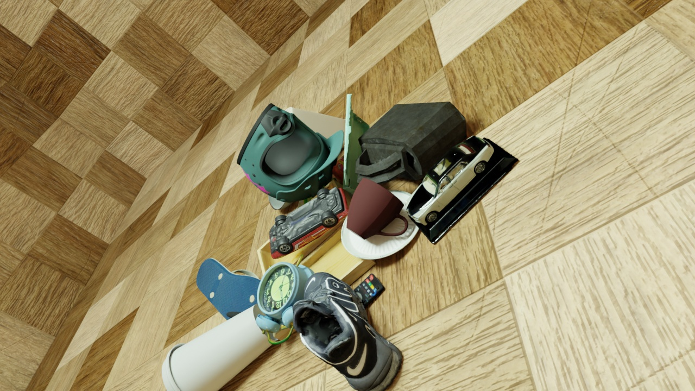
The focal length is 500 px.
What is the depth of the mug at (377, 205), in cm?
86.3
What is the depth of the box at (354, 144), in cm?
105.3
